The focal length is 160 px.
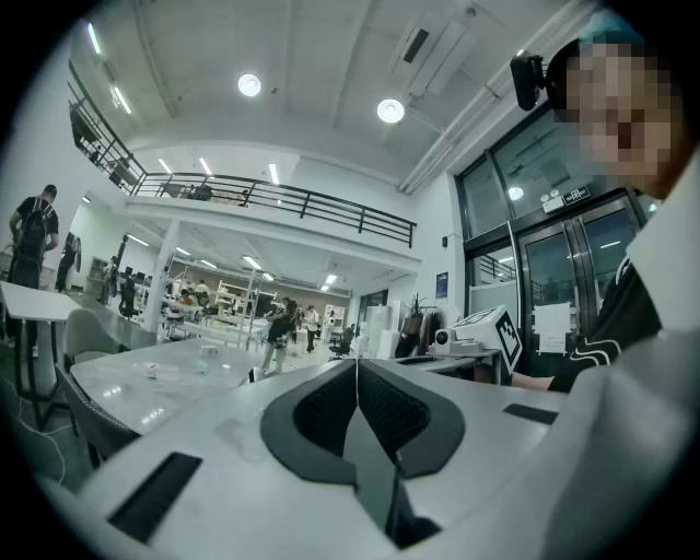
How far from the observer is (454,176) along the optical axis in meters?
2.99

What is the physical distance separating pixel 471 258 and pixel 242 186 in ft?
15.83

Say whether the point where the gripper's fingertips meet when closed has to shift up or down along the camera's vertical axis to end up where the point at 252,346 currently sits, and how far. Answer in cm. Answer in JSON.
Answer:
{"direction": "down", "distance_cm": 199.3}

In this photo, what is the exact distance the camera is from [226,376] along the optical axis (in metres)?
0.69

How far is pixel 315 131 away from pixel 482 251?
473.9cm

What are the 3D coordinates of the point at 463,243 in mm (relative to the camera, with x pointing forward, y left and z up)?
(2619, -1944, 629)

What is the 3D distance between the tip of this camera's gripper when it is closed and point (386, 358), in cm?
334.5

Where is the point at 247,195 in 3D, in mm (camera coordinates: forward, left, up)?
(2938, 2261, 1770)

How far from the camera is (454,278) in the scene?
245.0cm

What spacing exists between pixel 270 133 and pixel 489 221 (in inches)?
208.22

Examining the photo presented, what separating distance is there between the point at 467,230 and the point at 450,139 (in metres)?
1.86

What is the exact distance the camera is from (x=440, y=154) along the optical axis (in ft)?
9.17

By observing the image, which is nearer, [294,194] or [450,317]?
[450,317]

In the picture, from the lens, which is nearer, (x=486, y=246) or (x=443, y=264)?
(x=486, y=246)

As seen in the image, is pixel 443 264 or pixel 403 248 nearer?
pixel 443 264

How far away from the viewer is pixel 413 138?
3.26 m

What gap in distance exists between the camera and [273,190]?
3195 mm

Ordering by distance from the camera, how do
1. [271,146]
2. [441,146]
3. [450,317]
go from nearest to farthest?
[450,317] → [441,146] → [271,146]

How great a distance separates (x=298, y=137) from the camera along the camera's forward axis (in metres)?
3.31

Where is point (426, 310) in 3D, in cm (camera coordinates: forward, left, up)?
(276.8, -126.7, -56.1)

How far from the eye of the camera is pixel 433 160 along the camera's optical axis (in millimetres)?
2987

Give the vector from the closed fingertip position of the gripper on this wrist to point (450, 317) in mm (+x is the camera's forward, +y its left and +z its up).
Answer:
(2065, -1379, -518)

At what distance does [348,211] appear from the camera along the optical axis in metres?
3.46

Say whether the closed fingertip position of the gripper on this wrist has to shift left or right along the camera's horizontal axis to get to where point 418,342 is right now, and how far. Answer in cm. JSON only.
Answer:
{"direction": "right", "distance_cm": 96.9}

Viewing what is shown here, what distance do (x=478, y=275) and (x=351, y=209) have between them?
2.84 meters

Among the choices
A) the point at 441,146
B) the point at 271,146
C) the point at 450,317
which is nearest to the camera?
the point at 450,317

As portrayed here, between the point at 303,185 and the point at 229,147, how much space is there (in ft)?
9.09
